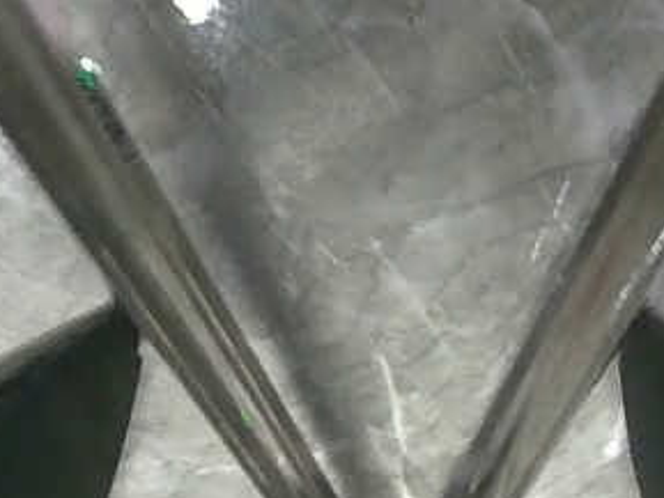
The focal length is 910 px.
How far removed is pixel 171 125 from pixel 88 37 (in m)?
0.016

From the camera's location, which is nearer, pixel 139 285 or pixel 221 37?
pixel 221 37

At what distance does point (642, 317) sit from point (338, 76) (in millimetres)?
60

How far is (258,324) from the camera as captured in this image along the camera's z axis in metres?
0.154

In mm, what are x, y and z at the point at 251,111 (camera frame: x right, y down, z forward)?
(-11, -19, 122)

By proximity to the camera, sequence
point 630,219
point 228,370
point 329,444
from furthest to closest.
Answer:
point 329,444
point 228,370
point 630,219

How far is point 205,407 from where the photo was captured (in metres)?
0.159

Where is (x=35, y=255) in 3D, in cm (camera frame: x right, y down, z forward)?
(-4.6, 0.1, 14.4)

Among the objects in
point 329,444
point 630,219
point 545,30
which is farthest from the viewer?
point 329,444

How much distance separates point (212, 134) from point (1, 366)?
0.040 meters

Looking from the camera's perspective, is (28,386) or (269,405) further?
(269,405)

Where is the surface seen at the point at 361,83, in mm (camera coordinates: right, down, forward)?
(4, -22, 118)

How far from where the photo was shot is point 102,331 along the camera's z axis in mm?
138

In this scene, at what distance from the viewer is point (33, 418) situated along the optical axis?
0.374 feet

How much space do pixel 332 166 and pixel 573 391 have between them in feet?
0.212

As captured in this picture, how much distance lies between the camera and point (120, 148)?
12.6 cm

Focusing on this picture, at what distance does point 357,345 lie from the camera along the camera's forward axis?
0.158 m

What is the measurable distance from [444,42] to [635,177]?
36mm

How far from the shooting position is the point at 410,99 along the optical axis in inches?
4.71

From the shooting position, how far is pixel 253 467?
0.172 meters

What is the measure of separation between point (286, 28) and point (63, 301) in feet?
0.215

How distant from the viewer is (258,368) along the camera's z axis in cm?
16.0

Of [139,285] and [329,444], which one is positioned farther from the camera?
[329,444]
